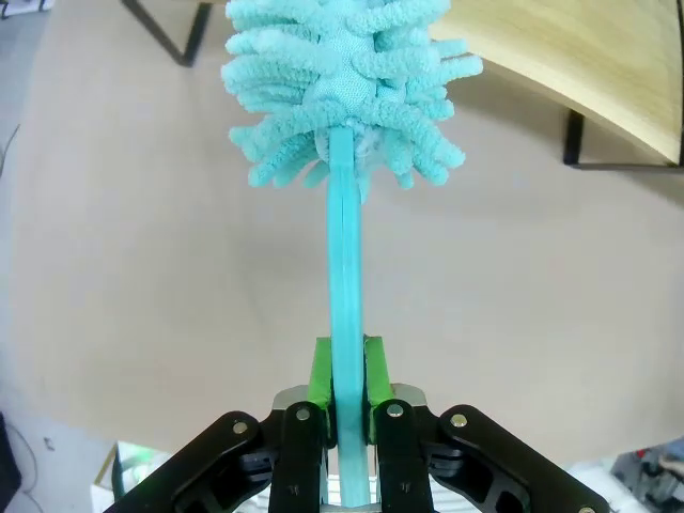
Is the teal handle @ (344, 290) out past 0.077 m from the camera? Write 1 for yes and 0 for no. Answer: 1
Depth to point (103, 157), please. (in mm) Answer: 292 mm or so.
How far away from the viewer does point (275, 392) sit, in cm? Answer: Point (275, 392) sits about 36.6 cm away.
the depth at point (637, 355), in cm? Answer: The camera is 50.1 cm from point (637, 355).
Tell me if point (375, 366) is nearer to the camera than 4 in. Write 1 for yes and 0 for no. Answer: 0
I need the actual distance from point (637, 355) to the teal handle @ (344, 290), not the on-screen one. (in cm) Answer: Roughly 65.2 cm in a straight line.
